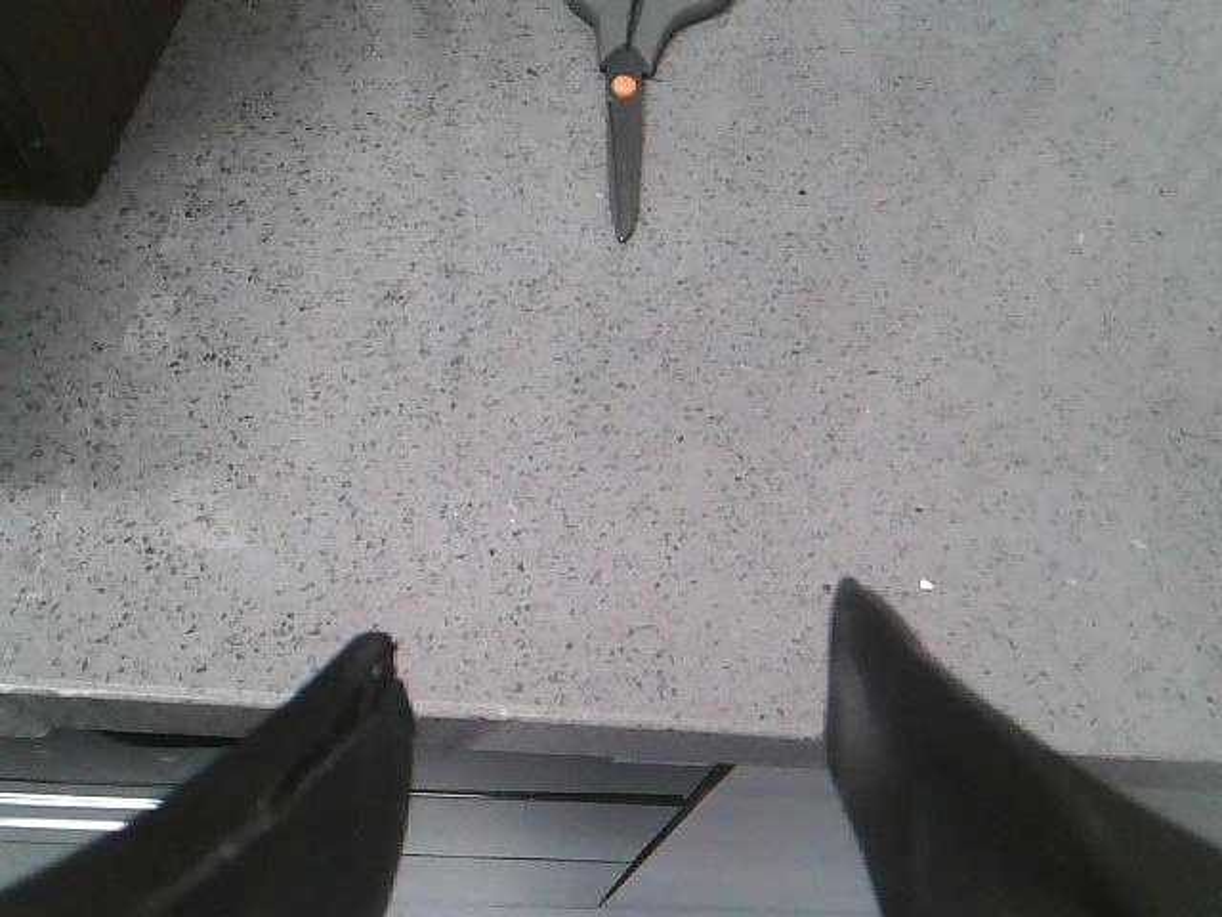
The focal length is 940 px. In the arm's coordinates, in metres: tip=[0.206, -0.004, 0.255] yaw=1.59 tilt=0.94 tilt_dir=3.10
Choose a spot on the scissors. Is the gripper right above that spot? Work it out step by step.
Scissors: at (621, 56)
Spot straight below the gripper: (582, 881)
Gap right in the image ≈ 0.016 m
Gap up in the image ≈ 0.319 m
Image right, in the arm's axes = (cos(yaw), sin(yaw)) = (cos(1.59), sin(1.59)) = (-0.019, 1.000)
Image up, in the arm's axes = (-sin(yaw), cos(yaw)) = (-1.000, -0.019)
Move = gap right × image right + gap up × image up = 0.016 × (-0.019, 1.000) + 0.319 × (-1.000, -0.019) = (-0.319, 0.010) m
Target = tip + move = (0.206, -0.004) + (-0.319, 0.010) = (-0.113, 0.006) m
Distance to move = √((-0.319)² + 0.010²) = 0.319 m
Lined up (within 0.02 m)? 0.319 ≥ 0.02, so no
